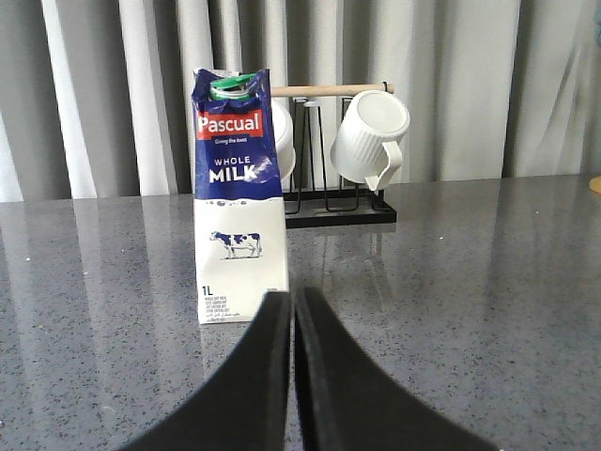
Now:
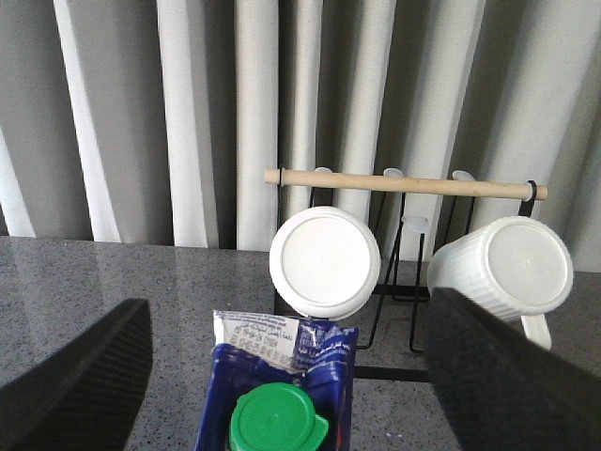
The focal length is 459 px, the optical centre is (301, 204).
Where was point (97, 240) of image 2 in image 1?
[77, 197]
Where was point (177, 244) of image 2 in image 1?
[144, 194]
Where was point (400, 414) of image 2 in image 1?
[323, 235]
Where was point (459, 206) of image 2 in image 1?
hidden
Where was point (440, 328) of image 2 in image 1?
on the gripper
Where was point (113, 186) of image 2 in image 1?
[89, 145]
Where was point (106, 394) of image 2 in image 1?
on the gripper
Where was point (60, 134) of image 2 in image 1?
[42, 112]
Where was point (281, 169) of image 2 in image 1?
hidden
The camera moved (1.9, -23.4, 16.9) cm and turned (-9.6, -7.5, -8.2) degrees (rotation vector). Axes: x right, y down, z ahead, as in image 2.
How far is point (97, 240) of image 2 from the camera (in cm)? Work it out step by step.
Same point in image 1: (77, 197)
Lens distortion: small
Corrected for the turn = (77, 197) rotated by (9.6, 7.5, 8.2) degrees = (152, 95)
Disparity in y = 95 - 240 = -145 px
Pixels from centre = 95 - 204 = -109 px
Depth = (focal length * move down - pixels from centre * move ahead) / disparity = (459 * (-23.4) - (-109) * 16.9) / (-145) = (-10740.6 - (-1842.1)) / (-145) = -8898.5 / (-145) = 61.4 cm
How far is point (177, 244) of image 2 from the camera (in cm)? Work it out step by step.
Same point in image 1: (144, 194)
Lens distortion: small
Corrected for the turn = (144, 194) rotated by (9.6, 7.5, 8.2) degrees = (214, 100)
Disparity in y = 100 - 244 = -144 px
Pixels from centre = 100 - 204 = -104 px
Depth = (focal length * move down - pixels from centre * move ahead) / disparity = (459 * (-23.4) - (-104) * 16.9) / (-144) = (-10740.6 - (-1757.6)) / (-144) = -8983 / (-144) = 62.4 cm
